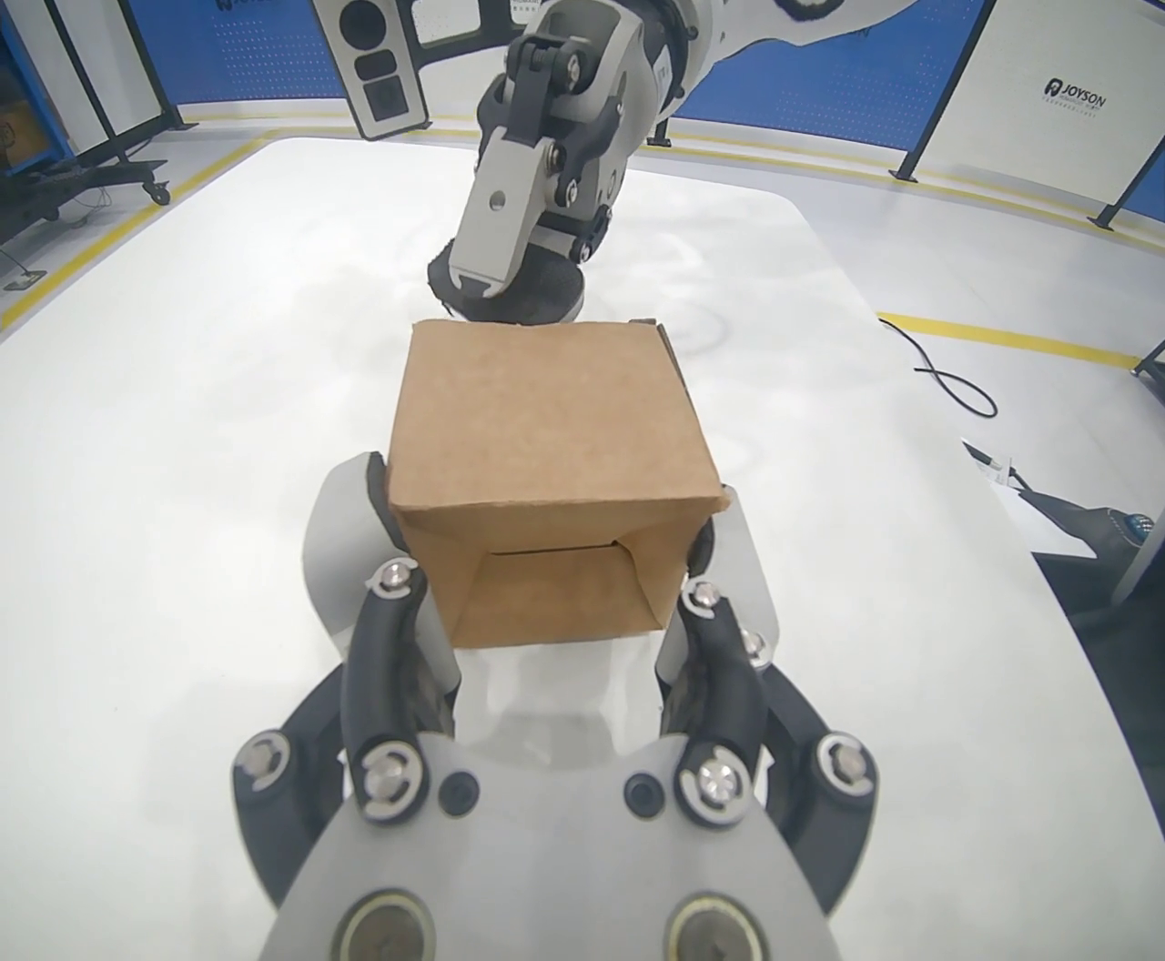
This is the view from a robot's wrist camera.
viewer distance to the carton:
4 in
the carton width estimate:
3 in
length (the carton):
4 in
